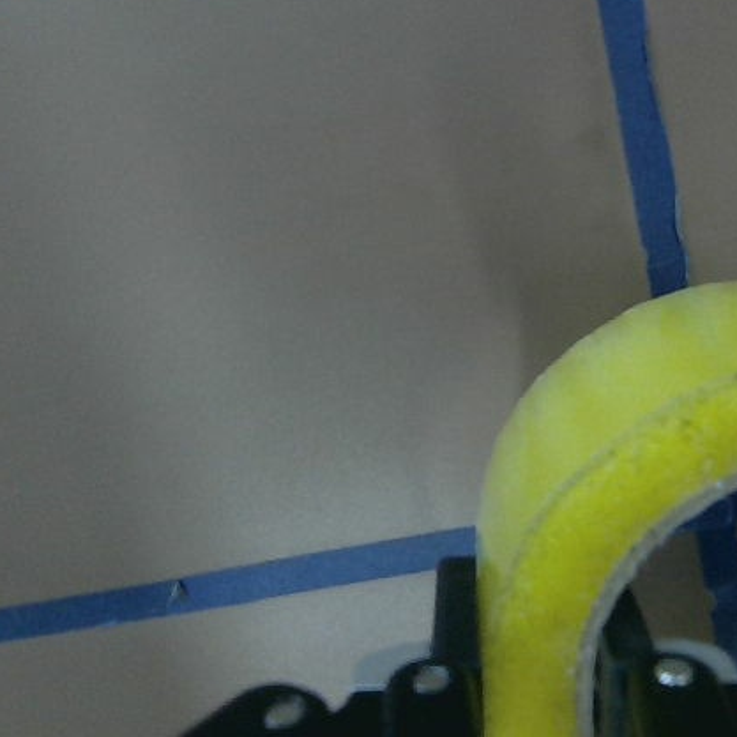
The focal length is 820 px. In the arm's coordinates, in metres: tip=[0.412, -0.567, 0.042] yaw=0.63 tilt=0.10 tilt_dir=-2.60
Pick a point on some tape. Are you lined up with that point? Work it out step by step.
Tape: pixel (720, 387)
Spot straight below the gripper: (527, 608)
Error right in the image ≈ 0.029 m
Error up in the image ≈ 0.050 m
Image right, in the arm's axes = (cos(yaw), sin(yaw)) = (cos(0.63), sin(0.63)) = (0.808, 0.589)
Image up, in the arm's axes = (-sin(yaw), cos(yaw)) = (-0.589, 0.808)
Move = error right × image right + error up × image up = 0.029 × (0.808, 0.589) + 0.050 × (-0.589, 0.808) = (-0.006, 0.057) m
Goal = tip + move = (0.412, -0.567) + (-0.006, 0.057) = (0.406, -0.510) m
Distance to move = √((-0.006)² + 0.057²) = 0.057 m
Lined up (within 0.02 m)? 0.057 ≥ 0.02, so no
